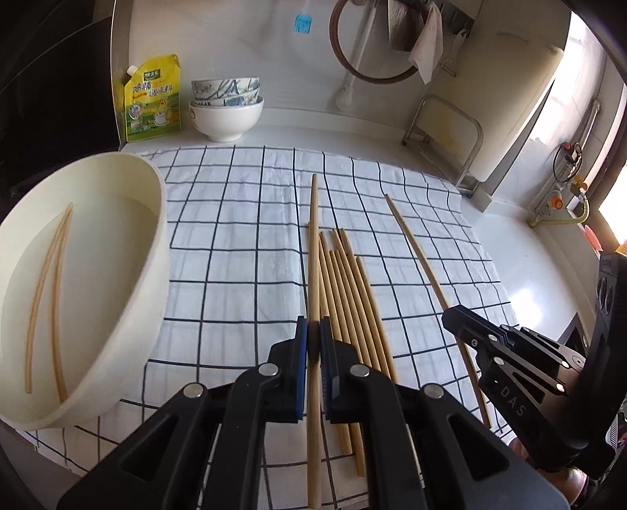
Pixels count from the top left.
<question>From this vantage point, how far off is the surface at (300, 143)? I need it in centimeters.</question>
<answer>41.4 centimeters</answer>
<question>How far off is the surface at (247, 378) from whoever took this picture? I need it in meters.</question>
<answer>0.074 meters</answer>
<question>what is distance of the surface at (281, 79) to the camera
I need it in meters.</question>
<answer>0.381 meters</answer>
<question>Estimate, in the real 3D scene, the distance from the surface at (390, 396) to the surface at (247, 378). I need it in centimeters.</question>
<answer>4.8 centimeters</answer>
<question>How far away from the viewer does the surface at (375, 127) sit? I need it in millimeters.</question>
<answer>502 millimeters</answer>
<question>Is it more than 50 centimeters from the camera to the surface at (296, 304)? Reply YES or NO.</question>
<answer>NO</answer>
